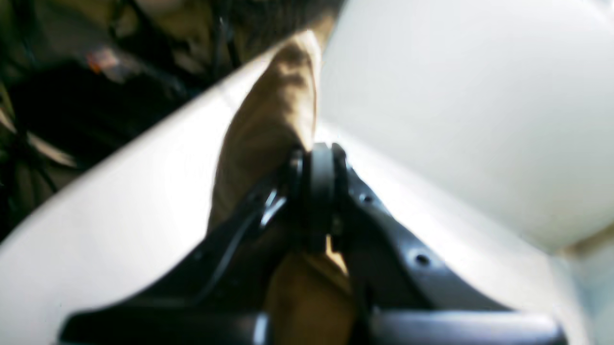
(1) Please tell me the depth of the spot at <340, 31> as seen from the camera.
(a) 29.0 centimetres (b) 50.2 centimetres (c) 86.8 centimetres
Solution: b
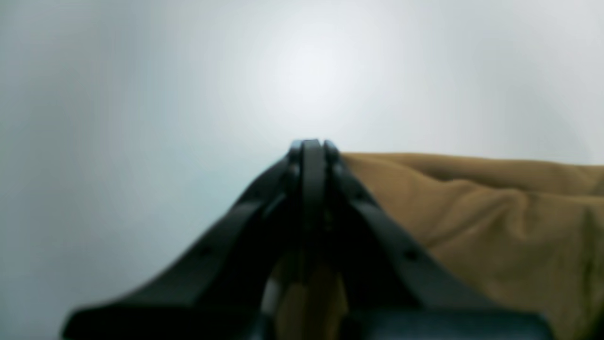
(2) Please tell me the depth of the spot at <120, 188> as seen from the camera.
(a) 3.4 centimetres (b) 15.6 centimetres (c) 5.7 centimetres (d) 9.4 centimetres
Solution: d
